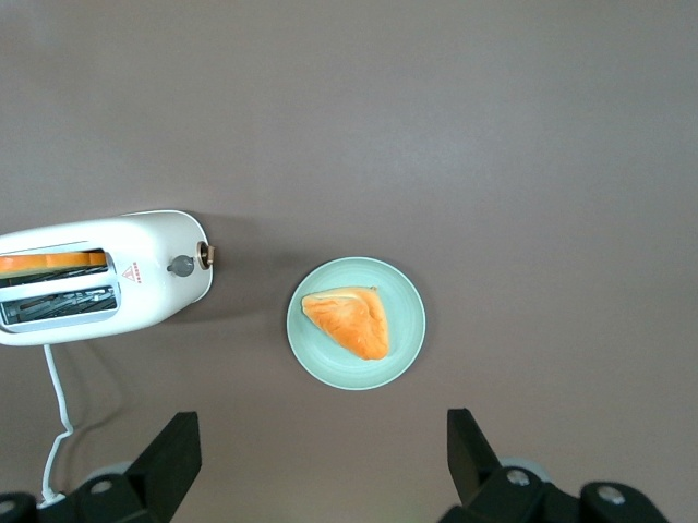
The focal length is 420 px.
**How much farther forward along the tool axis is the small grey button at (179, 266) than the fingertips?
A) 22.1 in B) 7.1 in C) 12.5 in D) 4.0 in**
C

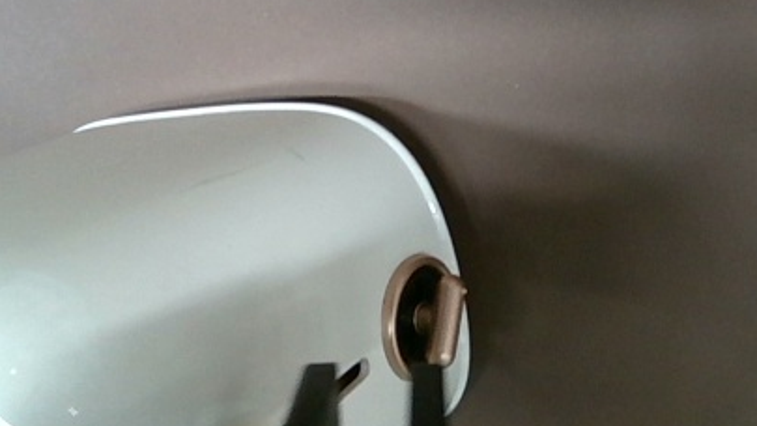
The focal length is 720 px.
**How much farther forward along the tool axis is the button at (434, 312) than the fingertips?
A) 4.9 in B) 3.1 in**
B

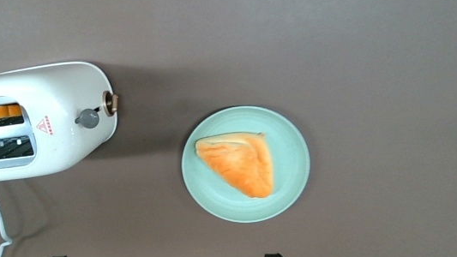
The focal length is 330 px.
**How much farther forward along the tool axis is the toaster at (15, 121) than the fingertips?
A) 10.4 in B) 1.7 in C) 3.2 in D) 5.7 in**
A

